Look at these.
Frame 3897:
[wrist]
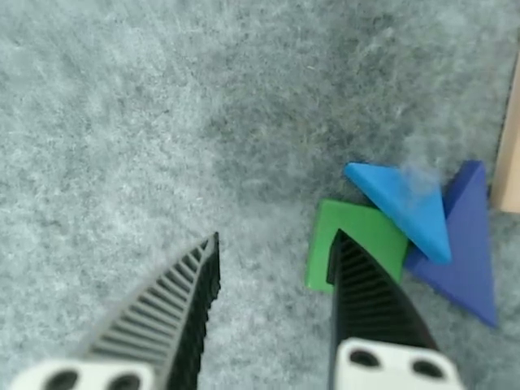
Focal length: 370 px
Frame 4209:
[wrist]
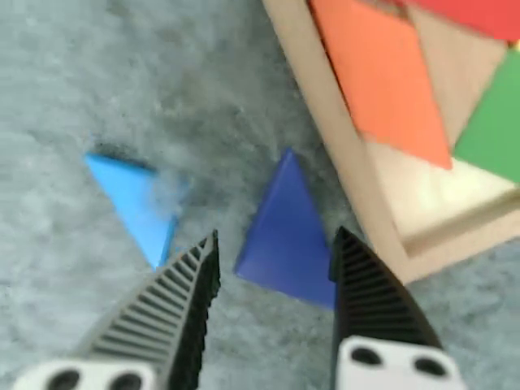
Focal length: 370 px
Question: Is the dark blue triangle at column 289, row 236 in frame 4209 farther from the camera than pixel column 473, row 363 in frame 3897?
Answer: no

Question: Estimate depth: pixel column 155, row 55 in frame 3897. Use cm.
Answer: 13.4

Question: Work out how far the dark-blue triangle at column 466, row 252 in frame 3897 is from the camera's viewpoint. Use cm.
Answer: 13.4

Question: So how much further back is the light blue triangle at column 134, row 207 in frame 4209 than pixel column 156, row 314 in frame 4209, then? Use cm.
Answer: 3.4

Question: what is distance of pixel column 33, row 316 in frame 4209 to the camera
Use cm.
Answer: 14.3

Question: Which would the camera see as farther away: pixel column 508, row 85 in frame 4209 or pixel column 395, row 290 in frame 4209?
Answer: pixel column 508, row 85 in frame 4209

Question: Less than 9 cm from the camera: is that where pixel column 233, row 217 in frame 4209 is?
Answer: no

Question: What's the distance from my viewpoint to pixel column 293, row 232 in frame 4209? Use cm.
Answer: 12.4

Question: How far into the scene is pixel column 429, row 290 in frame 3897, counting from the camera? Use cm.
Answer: 14.7

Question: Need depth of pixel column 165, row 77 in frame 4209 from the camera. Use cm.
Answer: 12.1

